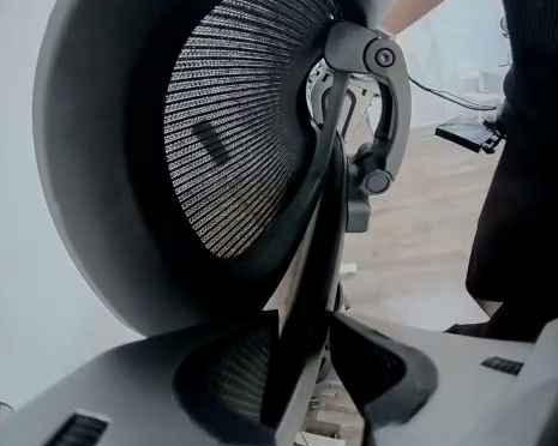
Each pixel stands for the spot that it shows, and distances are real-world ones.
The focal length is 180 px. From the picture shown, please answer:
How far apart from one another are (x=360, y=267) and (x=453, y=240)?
661 mm

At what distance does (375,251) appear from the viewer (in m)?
1.179

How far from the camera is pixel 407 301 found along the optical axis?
82.1 cm

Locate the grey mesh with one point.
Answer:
(240, 119)

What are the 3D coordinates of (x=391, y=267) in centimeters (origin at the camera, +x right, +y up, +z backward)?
(72.4, -30.0, -101.6)

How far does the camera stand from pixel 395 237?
1.146 metres

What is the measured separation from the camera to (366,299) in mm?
977

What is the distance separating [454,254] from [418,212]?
46.3cm

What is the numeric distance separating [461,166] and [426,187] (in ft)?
1.531

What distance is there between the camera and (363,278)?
1.087 metres

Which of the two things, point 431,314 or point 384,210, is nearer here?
point 431,314

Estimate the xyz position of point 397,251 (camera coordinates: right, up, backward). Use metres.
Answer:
(0.808, -0.200, -1.069)

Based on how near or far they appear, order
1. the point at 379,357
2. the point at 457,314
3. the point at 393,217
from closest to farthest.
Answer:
the point at 379,357, the point at 457,314, the point at 393,217

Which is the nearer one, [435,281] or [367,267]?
[435,281]

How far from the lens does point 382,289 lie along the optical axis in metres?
0.960

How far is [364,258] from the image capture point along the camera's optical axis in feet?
3.893

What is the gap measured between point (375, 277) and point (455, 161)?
145.9cm

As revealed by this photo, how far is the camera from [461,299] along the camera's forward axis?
2.071 feet
